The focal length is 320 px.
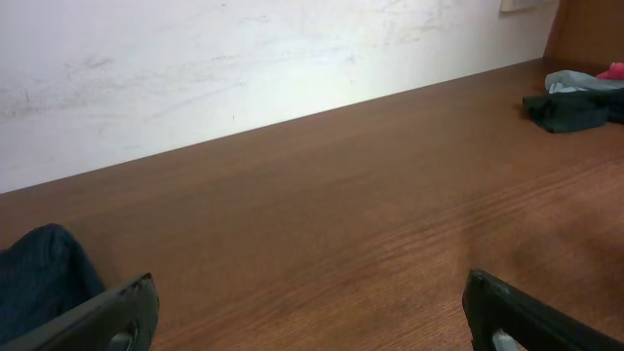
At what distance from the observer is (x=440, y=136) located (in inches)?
21.35

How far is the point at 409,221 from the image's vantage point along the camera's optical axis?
1.214 ft

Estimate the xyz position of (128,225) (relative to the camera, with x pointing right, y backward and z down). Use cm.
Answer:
(-24.0, -40.8, 6.4)

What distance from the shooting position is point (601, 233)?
1.079 ft

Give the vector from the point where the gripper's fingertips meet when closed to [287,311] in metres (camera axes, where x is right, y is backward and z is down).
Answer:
(-0.022, -0.189, 0.088)

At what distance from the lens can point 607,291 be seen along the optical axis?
274 mm

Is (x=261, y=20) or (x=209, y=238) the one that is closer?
(x=209, y=238)

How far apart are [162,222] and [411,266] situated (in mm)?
309

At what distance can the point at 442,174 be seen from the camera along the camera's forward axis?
1.466 ft

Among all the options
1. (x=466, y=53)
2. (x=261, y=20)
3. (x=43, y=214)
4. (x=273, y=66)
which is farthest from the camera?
(x=466, y=53)

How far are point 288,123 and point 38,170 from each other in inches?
17.10

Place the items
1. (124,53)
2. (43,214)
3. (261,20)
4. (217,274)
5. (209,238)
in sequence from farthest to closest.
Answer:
(261,20) → (124,53) → (43,214) → (209,238) → (217,274)

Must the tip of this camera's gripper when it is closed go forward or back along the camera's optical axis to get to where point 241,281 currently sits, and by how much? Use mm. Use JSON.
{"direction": "forward", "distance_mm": 222}

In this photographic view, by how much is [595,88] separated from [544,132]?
7.27 inches

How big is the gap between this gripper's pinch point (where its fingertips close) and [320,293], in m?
0.216

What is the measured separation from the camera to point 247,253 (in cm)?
34.9

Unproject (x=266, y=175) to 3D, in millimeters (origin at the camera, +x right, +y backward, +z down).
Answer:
(-71, -485, -2)

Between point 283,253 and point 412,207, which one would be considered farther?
point 412,207

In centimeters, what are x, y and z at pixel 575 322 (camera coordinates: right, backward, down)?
(5.4, -6.4, 3.0)

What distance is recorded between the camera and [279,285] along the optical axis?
0.310 m

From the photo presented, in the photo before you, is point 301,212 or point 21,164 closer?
point 301,212

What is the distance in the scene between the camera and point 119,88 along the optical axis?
51.1 cm

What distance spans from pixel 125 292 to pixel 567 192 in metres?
0.479

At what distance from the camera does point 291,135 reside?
601 millimetres

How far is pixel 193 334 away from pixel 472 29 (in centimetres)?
84.2

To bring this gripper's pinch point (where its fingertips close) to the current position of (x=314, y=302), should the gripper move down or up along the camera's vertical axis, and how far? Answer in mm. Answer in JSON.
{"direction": "down", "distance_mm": 82}

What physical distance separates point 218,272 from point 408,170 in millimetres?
294
